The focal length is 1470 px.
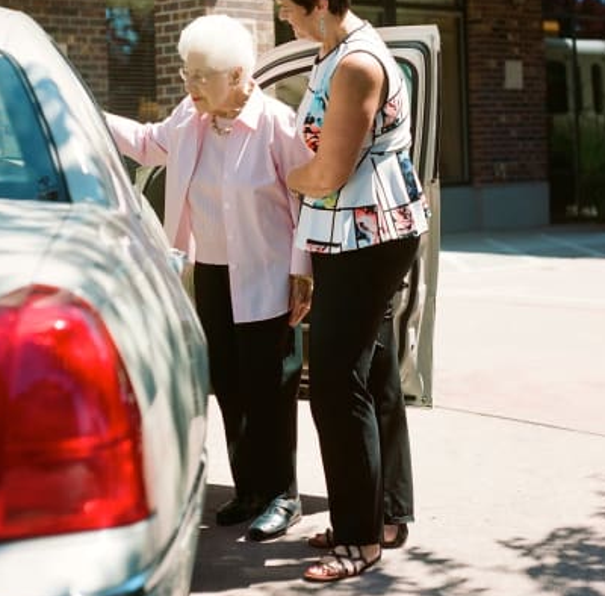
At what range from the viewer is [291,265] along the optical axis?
15.6 ft

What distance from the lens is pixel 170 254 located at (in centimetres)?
311

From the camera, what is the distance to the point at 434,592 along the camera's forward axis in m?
4.41

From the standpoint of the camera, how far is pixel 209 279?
499 cm

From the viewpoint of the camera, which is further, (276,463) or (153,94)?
(153,94)

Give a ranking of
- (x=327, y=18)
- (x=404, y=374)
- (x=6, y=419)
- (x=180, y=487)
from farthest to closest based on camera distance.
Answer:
(x=404, y=374) → (x=327, y=18) → (x=180, y=487) → (x=6, y=419)

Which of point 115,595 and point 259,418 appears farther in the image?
point 259,418

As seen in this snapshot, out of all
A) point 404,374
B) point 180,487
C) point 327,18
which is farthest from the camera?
point 404,374

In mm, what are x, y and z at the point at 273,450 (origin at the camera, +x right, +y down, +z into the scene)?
(-101, 520, 5050)

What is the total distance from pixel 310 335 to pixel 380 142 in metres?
0.61

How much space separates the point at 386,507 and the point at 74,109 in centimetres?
230

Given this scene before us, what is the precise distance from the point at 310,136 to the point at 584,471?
2221mm

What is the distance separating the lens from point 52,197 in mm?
2749

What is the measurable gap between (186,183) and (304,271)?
0.53 metres

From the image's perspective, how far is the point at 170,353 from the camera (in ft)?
7.75

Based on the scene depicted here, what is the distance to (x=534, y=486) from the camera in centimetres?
572

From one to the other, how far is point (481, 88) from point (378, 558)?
625 inches

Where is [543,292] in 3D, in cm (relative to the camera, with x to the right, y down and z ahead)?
(198, -4, 1208)

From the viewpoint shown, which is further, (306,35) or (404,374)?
(404,374)

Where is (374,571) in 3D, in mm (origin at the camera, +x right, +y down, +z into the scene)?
(225, 856, 4646)

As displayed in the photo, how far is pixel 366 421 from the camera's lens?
4475 millimetres

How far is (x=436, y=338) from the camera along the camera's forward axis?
9698 millimetres

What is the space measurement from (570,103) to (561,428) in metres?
15.5
